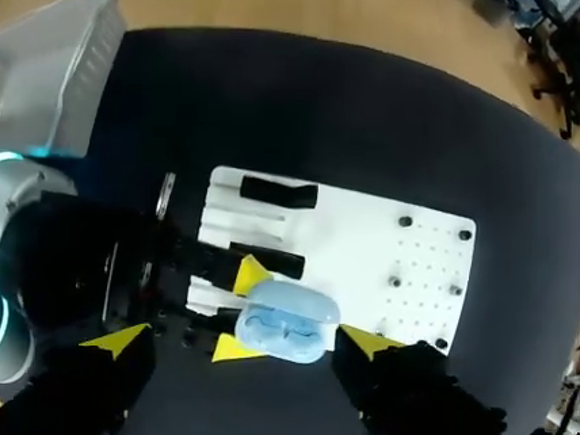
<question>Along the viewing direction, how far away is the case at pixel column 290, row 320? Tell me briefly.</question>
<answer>The z-distance from the camera to the case at pixel column 290, row 320 is 138 mm.</answer>
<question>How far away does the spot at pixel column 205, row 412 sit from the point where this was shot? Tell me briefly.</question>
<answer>From the lens, the spot at pixel column 205, row 412 is about 260 mm away.</answer>
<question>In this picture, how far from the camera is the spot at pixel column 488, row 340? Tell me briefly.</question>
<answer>The distance between the lens and the spot at pixel column 488, row 340 is 275 mm.</answer>
